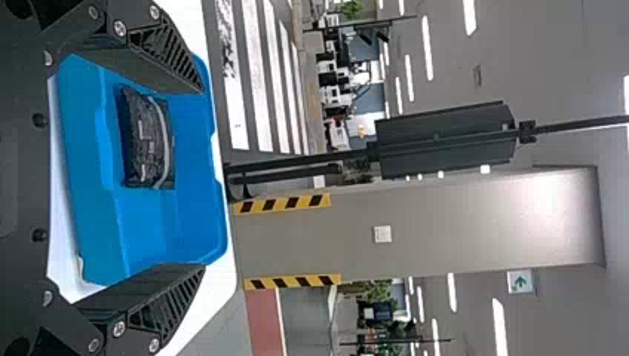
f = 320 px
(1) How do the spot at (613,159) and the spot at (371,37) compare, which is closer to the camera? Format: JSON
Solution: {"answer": "spot at (613,159)"}
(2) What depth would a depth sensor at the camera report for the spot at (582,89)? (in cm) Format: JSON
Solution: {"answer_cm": 232}
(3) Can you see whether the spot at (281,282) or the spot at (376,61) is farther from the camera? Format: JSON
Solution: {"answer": "spot at (376,61)"}
